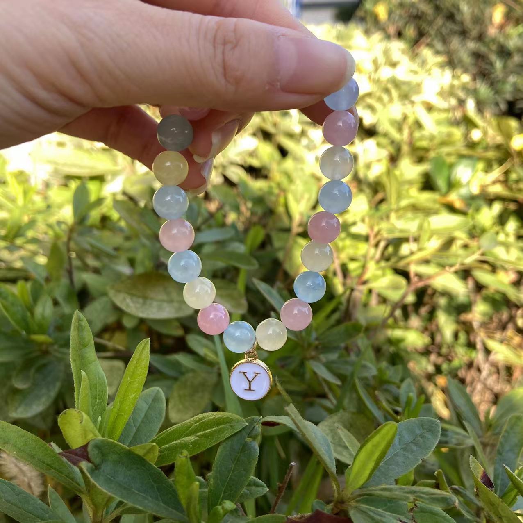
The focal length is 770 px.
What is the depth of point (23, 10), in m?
0.159
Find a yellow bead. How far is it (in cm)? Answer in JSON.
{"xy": [170, 168], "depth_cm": 18.4}
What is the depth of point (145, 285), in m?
0.202
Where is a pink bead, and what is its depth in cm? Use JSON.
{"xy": [340, 128], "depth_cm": 18.1}
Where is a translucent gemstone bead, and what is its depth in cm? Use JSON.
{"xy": [174, 133], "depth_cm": 18.4}
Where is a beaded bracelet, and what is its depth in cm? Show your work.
Location: (312, 253)
Edges: (231, 387), (349, 81)
Apparent span = √((349 - 231)² + (387 - 81)²) = 328 px
Actual span ≈ 7.8 cm
Distance from the camera = focal length · actual span / apparent span = 770 · 7.8 / 328 = 18.3 cm
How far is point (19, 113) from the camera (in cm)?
17.1
